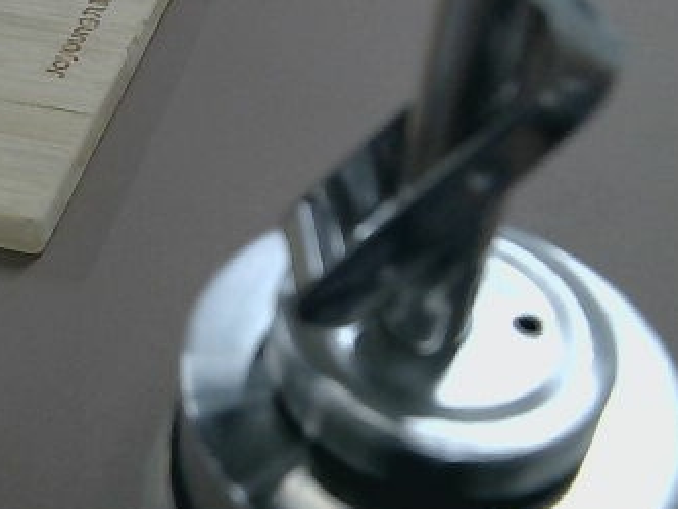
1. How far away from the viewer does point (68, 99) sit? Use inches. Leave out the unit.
14.3
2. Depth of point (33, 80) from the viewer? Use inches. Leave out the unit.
14.5
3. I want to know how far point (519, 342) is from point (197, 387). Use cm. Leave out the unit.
3.2
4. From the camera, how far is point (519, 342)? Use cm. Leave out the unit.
9.3
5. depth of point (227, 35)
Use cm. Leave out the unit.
43.8
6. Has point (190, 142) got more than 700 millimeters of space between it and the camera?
no
